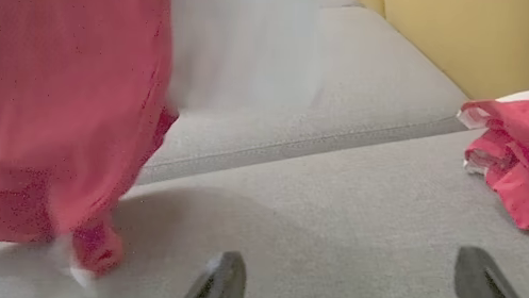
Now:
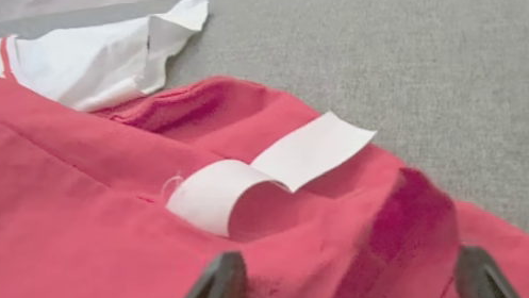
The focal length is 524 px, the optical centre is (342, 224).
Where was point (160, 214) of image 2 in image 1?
out of view
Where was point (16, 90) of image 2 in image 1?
out of view
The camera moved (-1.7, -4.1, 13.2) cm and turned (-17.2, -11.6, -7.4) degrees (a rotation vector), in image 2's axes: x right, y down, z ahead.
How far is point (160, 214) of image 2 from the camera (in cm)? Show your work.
Same point in image 1: out of view, so can't triangulate
Depth: about 14.9 cm
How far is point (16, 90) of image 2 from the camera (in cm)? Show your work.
Same point in image 1: out of view, so can't triangulate
Depth: about 18.1 cm
